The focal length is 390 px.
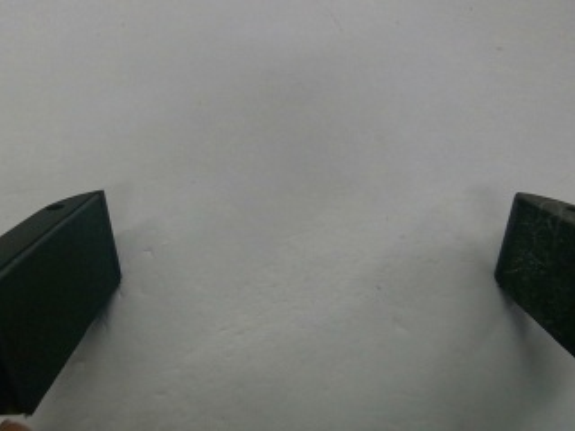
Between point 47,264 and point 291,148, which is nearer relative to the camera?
point 47,264

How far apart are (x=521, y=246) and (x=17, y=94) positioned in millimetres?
176

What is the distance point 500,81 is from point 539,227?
0.303 ft

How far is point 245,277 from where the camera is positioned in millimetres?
130

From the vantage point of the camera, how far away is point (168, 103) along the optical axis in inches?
5.79

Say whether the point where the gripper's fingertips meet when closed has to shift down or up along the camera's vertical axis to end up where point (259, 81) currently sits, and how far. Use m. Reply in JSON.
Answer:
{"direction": "up", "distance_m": 0.054}

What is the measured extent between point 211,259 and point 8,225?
72 millimetres

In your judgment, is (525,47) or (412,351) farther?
(525,47)

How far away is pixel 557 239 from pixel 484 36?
0.373 ft

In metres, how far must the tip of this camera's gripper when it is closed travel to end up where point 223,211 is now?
0.039

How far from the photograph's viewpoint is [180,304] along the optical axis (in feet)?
0.417

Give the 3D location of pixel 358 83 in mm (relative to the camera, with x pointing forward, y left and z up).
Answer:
(152, -28, 51)

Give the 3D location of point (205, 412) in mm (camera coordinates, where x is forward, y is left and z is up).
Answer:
(119, 25, -60)

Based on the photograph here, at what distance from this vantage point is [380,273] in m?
0.132

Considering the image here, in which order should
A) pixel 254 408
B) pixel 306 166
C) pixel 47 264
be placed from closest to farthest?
pixel 47 264, pixel 254 408, pixel 306 166

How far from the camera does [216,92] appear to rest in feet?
0.489

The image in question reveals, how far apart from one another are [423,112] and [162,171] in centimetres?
10.0

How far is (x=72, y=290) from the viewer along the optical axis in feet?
0.265

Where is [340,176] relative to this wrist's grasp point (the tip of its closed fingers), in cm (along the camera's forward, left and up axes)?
(2.9, -1.1, 1.6)

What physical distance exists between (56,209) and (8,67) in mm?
105

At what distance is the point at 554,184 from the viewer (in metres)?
0.143

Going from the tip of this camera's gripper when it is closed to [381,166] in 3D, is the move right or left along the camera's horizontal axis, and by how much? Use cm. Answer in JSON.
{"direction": "right", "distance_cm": 2.6}

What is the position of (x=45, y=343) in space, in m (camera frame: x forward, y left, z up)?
(0.072, 0.045, -0.024)

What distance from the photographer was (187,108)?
0.147 metres

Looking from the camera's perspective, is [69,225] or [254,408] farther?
[254,408]

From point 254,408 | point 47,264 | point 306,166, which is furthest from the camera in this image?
point 306,166

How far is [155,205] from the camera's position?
0.446 ft
